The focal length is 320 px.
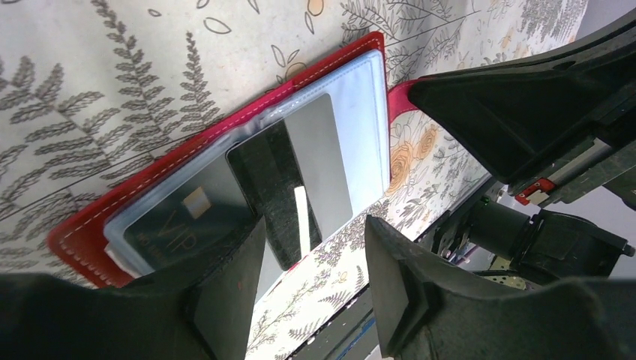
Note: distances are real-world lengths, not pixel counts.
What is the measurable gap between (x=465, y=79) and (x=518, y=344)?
169 mm

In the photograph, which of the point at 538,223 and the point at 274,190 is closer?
the point at 274,190

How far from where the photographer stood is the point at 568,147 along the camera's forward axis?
0.157 meters

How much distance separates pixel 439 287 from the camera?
0.067m

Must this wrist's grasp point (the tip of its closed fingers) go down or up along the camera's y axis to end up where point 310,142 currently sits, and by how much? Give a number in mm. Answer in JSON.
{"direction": "up", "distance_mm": 38}

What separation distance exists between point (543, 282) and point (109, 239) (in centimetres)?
40.4

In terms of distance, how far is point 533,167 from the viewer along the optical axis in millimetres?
174

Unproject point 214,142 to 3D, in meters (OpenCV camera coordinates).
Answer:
(-0.040, -0.015, 0.121)

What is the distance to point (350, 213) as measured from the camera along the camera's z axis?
198mm

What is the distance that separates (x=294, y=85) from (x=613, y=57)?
0.136 m

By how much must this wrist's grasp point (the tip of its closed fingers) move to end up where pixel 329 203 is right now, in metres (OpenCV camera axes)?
(0.008, -0.007, 0.030)

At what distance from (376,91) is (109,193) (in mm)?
126

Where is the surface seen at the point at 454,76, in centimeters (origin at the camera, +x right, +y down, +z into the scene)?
(7.8, -6.2, 18.4)

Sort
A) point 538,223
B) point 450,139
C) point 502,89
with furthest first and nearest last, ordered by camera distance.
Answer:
point 538,223
point 450,139
point 502,89

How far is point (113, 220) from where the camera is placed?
3.96 inches

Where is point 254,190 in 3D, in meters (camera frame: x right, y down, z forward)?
(-0.028, 0.003, 0.139)

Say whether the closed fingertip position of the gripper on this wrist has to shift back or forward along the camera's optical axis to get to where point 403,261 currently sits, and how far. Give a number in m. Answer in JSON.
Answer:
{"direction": "back", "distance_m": 0.060}

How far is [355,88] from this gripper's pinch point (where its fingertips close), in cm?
6.7

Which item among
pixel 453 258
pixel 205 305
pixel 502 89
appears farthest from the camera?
pixel 453 258

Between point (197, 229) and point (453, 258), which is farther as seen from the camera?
point (453, 258)

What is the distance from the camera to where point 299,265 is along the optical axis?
0.653 ft

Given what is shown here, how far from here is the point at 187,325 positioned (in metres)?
0.060

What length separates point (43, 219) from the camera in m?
0.094

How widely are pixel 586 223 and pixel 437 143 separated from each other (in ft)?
0.677

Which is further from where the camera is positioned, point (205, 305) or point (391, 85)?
point (391, 85)

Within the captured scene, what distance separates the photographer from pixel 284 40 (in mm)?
129

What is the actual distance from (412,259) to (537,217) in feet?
1.238
